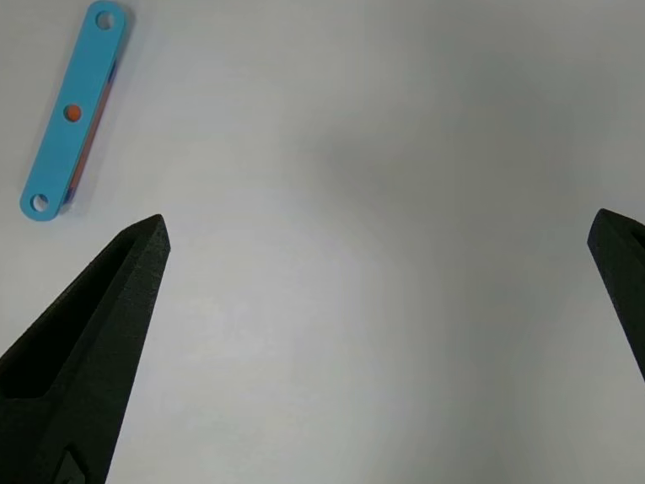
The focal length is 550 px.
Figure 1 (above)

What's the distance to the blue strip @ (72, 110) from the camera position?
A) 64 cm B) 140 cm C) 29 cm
C) 29 cm
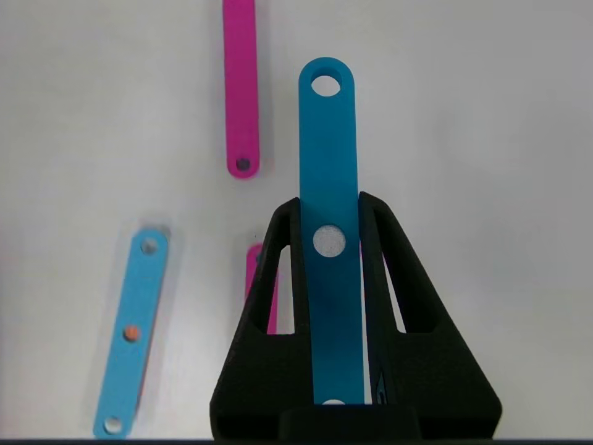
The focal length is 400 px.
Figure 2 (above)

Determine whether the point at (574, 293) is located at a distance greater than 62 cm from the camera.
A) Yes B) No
B) No
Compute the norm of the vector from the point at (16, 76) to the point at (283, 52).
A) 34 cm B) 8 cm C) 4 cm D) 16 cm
D) 16 cm
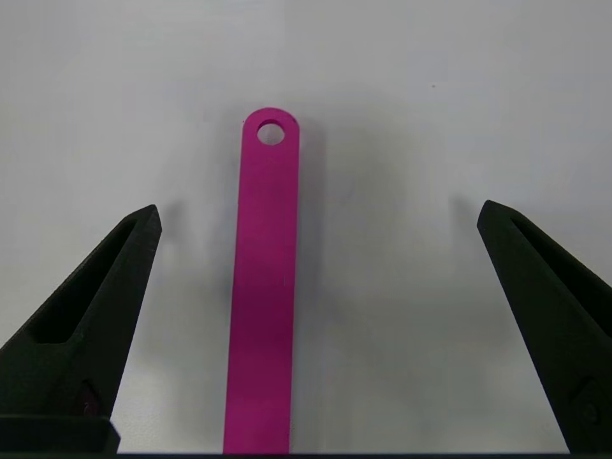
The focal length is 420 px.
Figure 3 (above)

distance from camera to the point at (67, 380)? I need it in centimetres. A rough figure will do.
7 cm
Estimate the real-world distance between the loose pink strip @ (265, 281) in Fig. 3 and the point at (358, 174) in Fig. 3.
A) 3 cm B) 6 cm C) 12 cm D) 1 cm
B) 6 cm
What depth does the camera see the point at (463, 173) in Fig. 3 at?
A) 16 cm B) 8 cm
A) 16 cm
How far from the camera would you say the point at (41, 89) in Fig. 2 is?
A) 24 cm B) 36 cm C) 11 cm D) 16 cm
A) 24 cm
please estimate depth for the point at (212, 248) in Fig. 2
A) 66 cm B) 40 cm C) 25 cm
C) 25 cm
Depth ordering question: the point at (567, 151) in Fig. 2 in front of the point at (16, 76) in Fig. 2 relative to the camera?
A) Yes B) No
B) No
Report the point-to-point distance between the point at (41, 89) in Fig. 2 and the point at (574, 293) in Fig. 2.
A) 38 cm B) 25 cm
A) 38 cm
